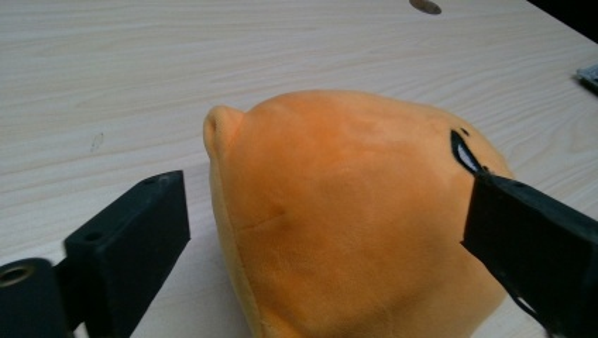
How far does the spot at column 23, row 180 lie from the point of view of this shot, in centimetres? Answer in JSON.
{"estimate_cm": 18.5}
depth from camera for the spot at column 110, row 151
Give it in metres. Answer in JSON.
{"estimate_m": 0.207}
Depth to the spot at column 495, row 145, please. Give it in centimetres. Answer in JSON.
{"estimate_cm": 28.4}
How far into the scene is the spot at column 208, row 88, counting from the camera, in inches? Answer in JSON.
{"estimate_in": 10.3}
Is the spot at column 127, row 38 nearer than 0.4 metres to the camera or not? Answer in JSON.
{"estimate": true}
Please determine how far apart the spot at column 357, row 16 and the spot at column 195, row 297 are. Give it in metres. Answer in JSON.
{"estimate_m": 0.371}
